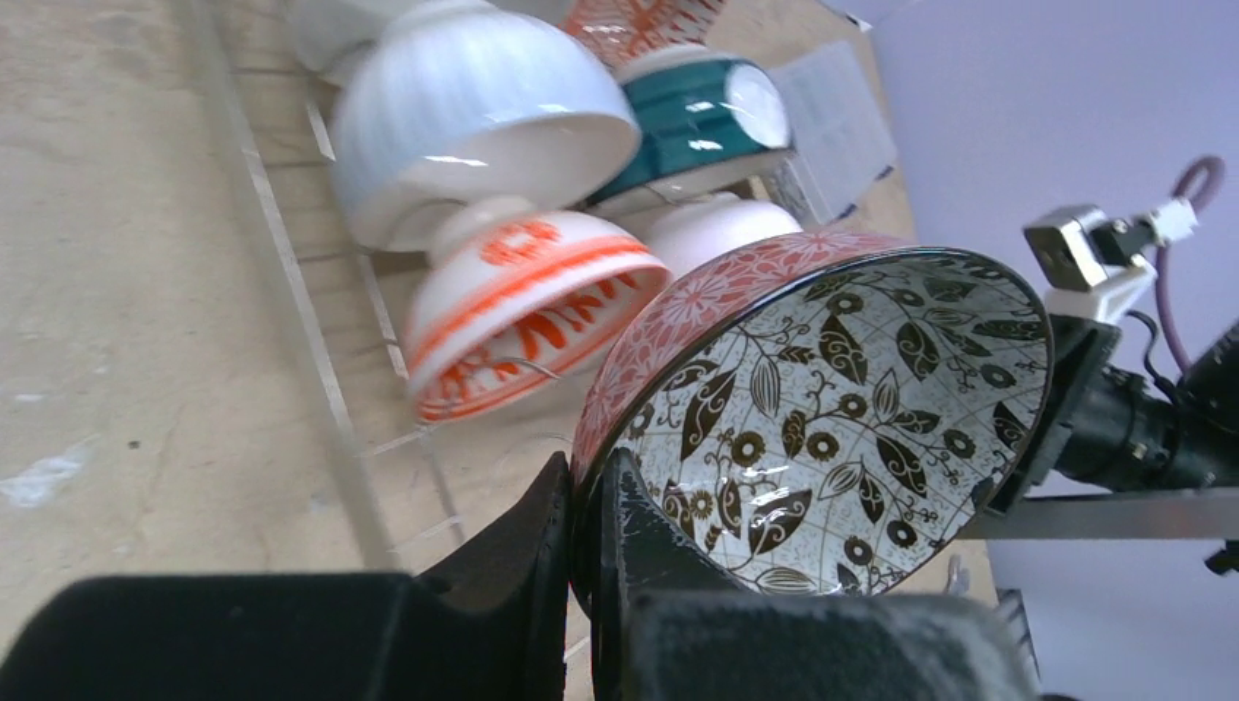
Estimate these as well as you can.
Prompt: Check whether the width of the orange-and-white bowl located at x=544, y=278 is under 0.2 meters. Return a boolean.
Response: true

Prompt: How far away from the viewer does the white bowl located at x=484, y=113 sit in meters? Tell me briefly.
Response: Roughly 0.201 meters.

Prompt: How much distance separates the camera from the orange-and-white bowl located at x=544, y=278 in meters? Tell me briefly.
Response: It's roughly 0.202 meters from the lens.

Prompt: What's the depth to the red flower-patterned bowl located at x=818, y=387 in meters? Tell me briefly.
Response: Around 0.175 meters.

